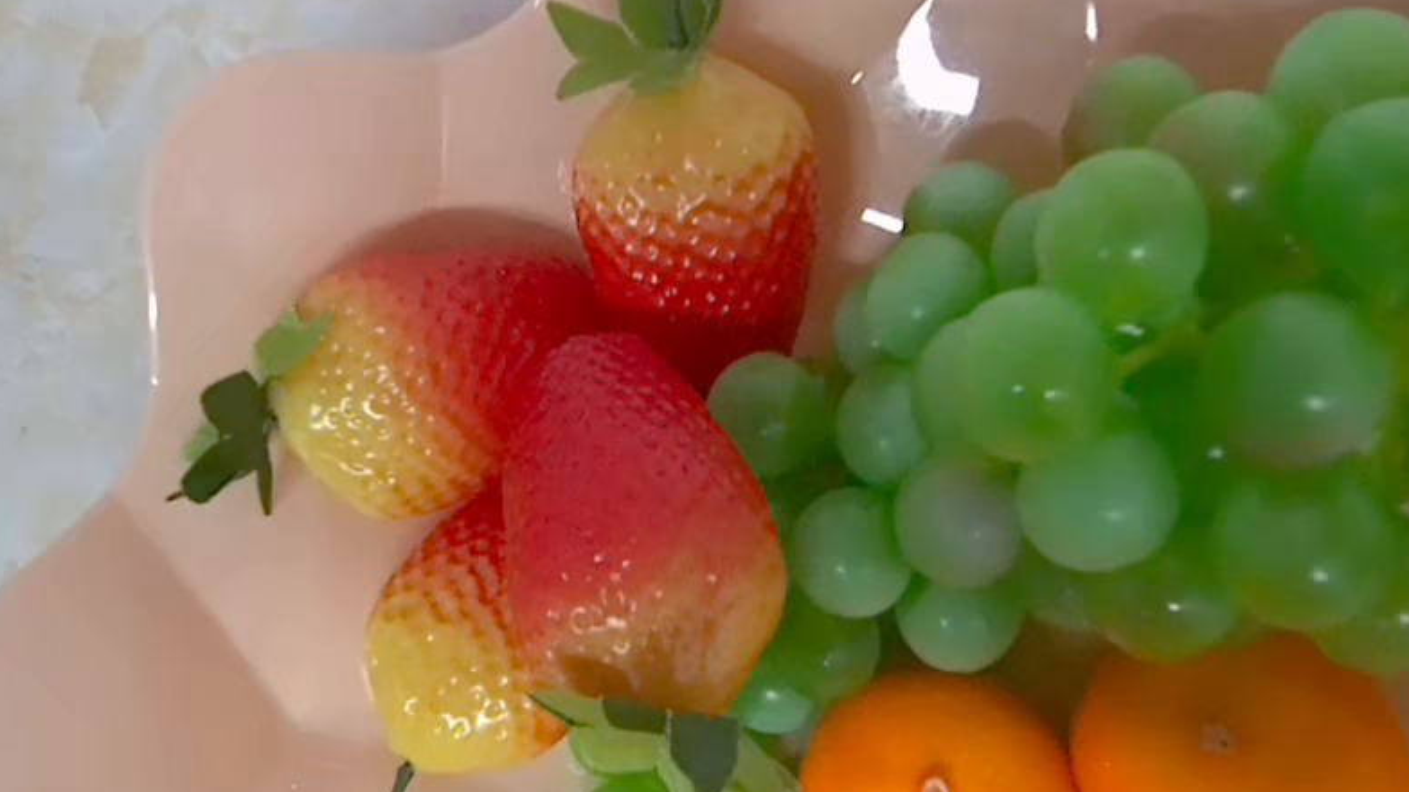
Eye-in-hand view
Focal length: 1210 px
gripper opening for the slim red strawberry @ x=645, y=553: 1.6 in
